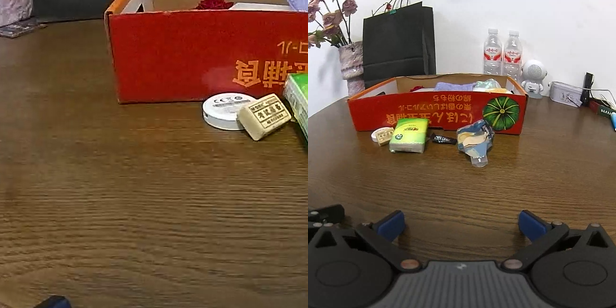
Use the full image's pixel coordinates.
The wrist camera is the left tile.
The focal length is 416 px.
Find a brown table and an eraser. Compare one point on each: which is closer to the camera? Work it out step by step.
Brown table: pixel (152, 213), depth ~ 20.5 cm
Eraser: pixel (264, 116), depth ~ 25.5 cm
Depths: 20.5 < 25.5
Closer to the camera: brown table
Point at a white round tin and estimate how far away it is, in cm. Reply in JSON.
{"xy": [222, 111], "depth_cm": 27.1}
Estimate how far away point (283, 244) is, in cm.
18.8
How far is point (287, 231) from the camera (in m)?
0.195
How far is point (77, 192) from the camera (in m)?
0.219
